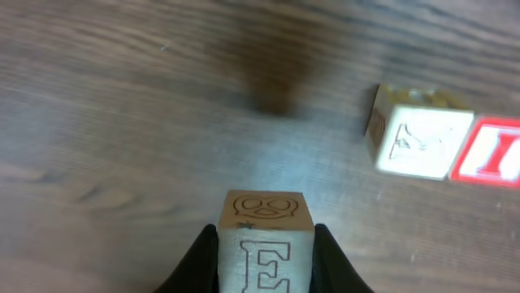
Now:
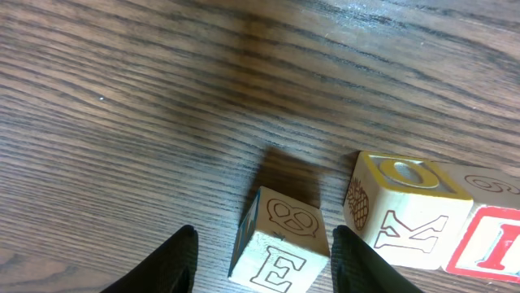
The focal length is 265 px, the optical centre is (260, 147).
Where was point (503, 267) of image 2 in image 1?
[500, 173]
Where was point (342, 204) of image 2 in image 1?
[363, 135]
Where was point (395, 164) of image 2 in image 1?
[410, 93]
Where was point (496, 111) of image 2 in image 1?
[505, 41]
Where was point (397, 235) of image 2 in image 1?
[408, 147]
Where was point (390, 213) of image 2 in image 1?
[402, 126]
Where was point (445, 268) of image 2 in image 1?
[450, 176]
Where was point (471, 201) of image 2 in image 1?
[471, 115]
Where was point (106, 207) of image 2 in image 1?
[166, 143]
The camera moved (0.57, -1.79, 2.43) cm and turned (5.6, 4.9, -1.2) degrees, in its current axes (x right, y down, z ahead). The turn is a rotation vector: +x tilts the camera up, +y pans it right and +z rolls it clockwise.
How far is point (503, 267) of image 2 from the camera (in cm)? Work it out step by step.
In image 1: (500, 173)
Lens distortion: small
Corrected for the turn = (500, 173) rotated by (-5.6, -4.9, 1.2) degrees = (464, 201)
Disparity in y = 201 - 267 = -66 px
Pixels from centre = 201 - 147 = 54 px
Depth = (focal length × move down - pixels from centre × move ahead) / disparity = (265 × (-1.79) - 54 × 2.43) / (-66) = (-474.35 - 131.22) / (-66) = -605.57 / (-66) = 9.2 cm
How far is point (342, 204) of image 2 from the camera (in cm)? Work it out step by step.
In image 1: (363, 135)
Lens distortion: small
Corrected for the turn = (363, 135) rotated by (-5.6, -4.9, 1.2) degrees = (338, 163)
Disparity in y = 163 - 204 = -41 px
Pixels from centre = 163 - 147 = 16 px
Depth = (focal length × move down - pixels from centre × move ahead) / disparity = (265 × (-1.79) - 16 × 2.43) / (-41) = (-474.35 - 38.88) / (-41) = -513.23 / (-41) = 12.5 cm
